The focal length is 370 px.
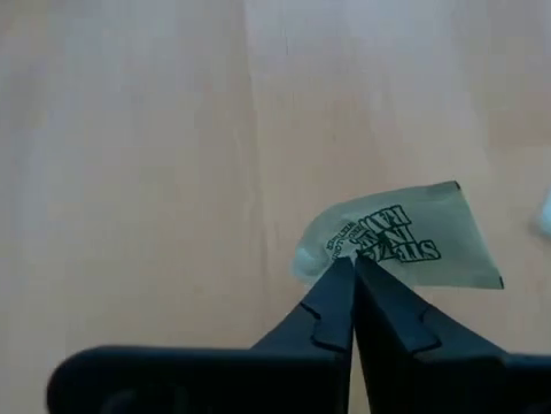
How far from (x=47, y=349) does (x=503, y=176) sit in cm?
17.9

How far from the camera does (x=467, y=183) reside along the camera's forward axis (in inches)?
5.53

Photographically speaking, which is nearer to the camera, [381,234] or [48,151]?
[381,234]

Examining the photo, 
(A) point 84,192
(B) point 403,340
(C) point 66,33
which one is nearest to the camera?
(B) point 403,340

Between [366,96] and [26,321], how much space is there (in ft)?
0.51

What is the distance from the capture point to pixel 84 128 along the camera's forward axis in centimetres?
16.1

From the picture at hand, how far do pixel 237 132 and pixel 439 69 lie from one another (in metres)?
0.09

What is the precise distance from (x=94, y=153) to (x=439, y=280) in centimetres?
13.9

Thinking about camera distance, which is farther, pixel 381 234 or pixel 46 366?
pixel 46 366

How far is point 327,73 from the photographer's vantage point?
0.531 feet

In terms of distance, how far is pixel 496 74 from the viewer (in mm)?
156

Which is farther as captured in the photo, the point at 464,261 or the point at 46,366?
the point at 46,366

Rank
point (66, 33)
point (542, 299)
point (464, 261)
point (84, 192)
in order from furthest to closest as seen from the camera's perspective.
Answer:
point (66, 33) > point (84, 192) > point (542, 299) > point (464, 261)

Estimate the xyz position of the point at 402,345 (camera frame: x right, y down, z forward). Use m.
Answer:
(0.021, 0.022, 0.058)

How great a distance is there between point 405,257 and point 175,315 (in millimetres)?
81

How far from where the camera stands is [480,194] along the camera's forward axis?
13.9 cm

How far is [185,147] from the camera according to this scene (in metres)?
0.15

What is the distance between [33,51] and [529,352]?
0.777 feet

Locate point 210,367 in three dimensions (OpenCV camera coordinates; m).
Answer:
(-0.006, 0.015, 0.035)

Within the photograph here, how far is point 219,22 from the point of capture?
17.5 cm

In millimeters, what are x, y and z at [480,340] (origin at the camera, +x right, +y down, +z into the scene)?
(34, 22, 58)

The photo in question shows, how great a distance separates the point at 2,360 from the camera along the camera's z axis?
0.435 feet

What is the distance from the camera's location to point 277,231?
0.14 metres
